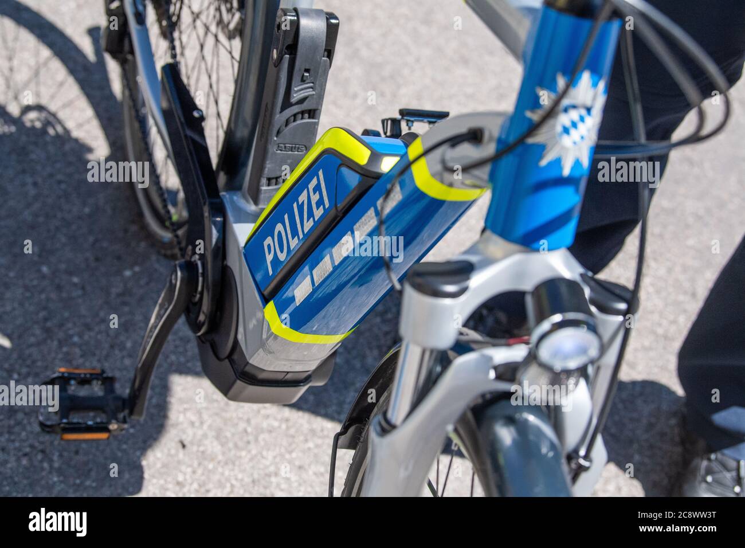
| the crank arm depth (feet) | 4 |
